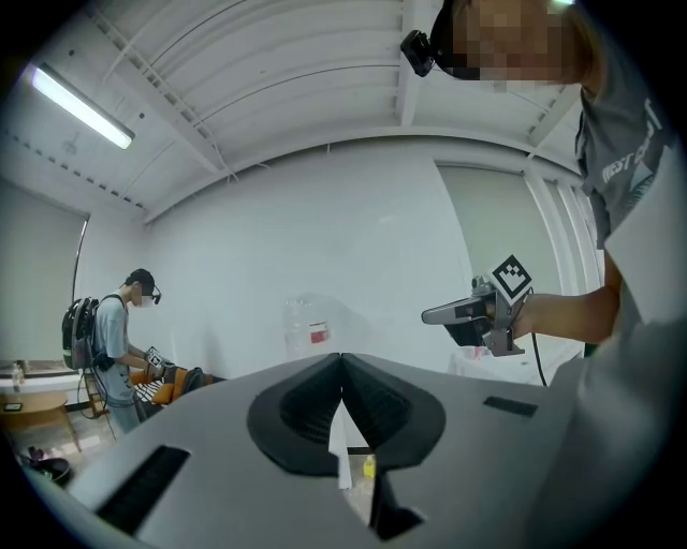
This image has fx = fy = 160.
> Can you see a bottle? Write 1 for yes and 0 for no.
1
> How far does the camera sit from point (198, 243)?
approximately 52.4 inches
> Is distance camera to point (413, 146) smaller than 20 inches? Write 1 for yes and 0 for no.
0
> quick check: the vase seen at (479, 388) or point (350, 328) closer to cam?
not visible
